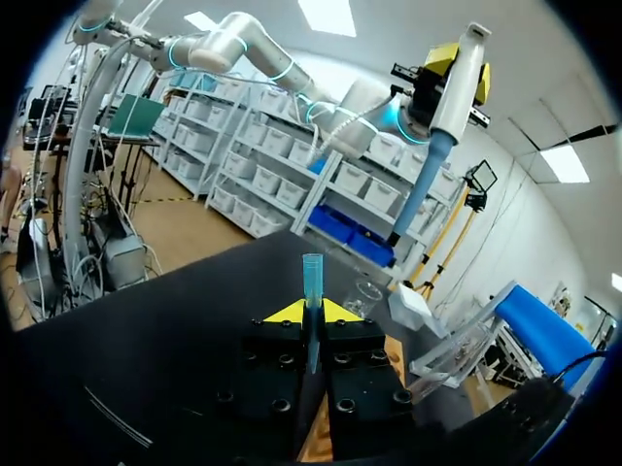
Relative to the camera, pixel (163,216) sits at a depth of 1.64 m.
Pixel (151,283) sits 0.22 m from the camera.
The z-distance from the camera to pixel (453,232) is 2.03 m.
